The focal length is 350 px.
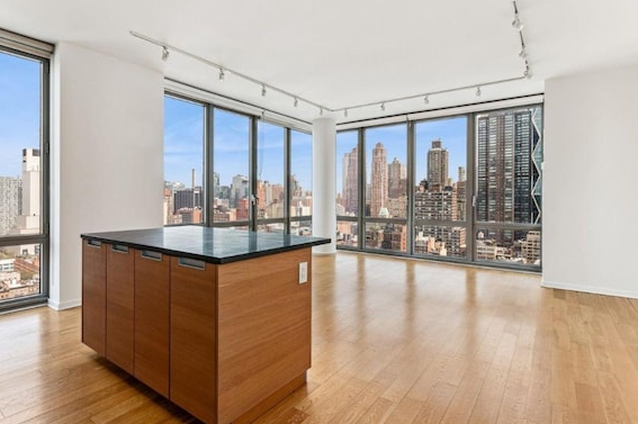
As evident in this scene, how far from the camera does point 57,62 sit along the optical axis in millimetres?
3618

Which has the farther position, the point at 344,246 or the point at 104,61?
the point at 344,246

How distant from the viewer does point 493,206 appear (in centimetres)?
612

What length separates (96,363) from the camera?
8.22ft

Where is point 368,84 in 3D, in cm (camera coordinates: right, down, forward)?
(72, -185, 512)

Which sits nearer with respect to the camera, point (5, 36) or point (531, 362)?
point (531, 362)

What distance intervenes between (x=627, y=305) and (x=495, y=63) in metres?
3.14

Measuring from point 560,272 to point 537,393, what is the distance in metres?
3.22

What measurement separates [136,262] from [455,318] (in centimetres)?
292

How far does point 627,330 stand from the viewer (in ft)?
10.8

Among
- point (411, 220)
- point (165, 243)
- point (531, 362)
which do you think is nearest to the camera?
point (165, 243)

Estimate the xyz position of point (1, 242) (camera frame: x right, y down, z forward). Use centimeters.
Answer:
(-318, 30, 348)

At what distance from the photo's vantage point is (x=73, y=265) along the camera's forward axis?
3783mm

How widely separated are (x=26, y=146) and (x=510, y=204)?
264 inches

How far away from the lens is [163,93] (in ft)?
15.0

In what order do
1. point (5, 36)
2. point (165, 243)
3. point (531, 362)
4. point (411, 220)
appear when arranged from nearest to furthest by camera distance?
point (165, 243), point (531, 362), point (5, 36), point (411, 220)

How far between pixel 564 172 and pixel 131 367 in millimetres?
5270

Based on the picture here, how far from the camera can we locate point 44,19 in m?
3.14

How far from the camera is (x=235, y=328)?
1.73 metres

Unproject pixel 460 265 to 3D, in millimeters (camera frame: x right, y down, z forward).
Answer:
(2467, 937, 6239)

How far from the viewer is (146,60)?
4097 millimetres

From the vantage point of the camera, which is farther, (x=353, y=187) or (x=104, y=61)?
(x=353, y=187)

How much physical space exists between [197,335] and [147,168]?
10.9 ft
